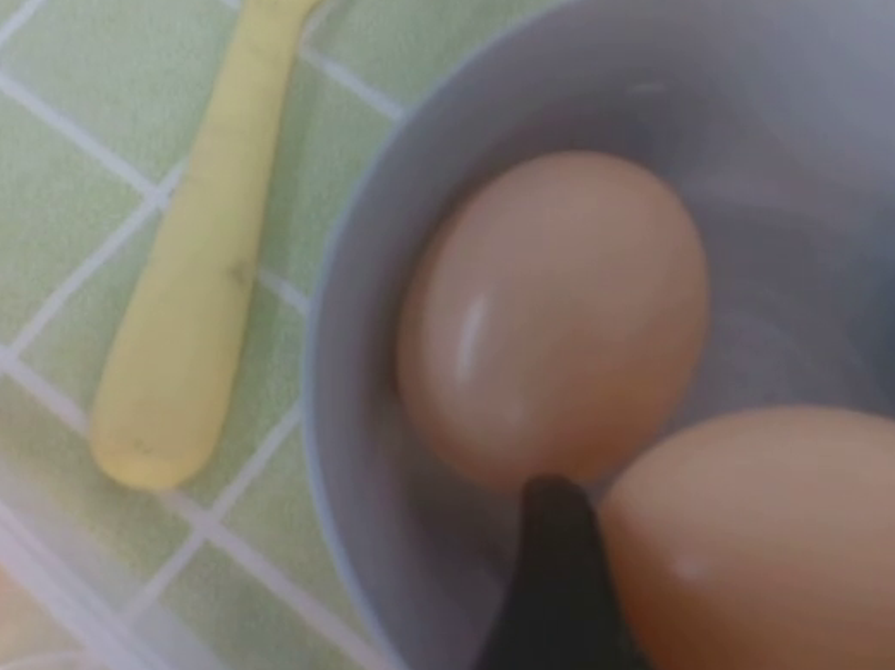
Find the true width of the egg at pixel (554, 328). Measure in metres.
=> From the image, the width of the egg at pixel (554, 328) is estimated at 0.044 metres.
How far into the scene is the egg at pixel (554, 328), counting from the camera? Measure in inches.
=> The distance from the camera to the egg at pixel (554, 328) is 5.7 inches.
